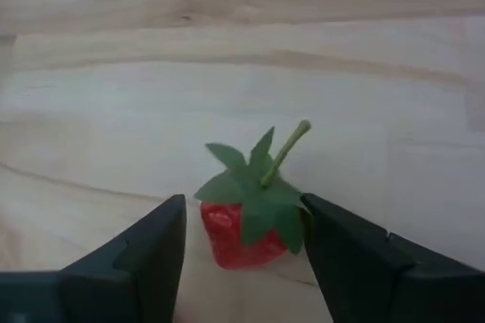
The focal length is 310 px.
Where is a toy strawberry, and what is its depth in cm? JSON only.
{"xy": [250, 212], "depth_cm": 8.8}
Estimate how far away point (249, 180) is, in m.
0.098
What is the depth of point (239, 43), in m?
0.136
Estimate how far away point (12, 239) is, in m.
0.142
